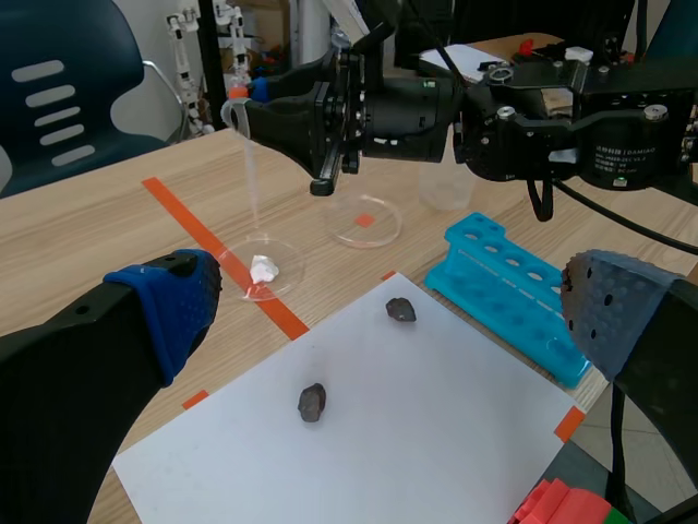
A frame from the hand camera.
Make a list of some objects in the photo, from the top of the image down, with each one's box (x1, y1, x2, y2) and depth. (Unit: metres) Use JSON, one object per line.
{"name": "dark blue chair", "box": [0, 0, 186, 198], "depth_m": 0.967}
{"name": "clear plastic cup", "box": [419, 127, 476, 211], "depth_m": 0.516}
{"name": "clear petri dish", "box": [324, 193, 402, 249], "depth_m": 0.511}
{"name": "clear petri dish", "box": [230, 234, 304, 301], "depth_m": 0.455}
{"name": "white cotton piece", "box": [250, 255, 279, 284], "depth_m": 0.430}
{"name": "white paper sheet", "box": [115, 275, 574, 524], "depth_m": 0.340}
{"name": "dark gray rock", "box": [386, 298, 417, 322], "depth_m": 0.398}
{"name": "dark gray rock", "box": [298, 383, 326, 422], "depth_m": 0.321}

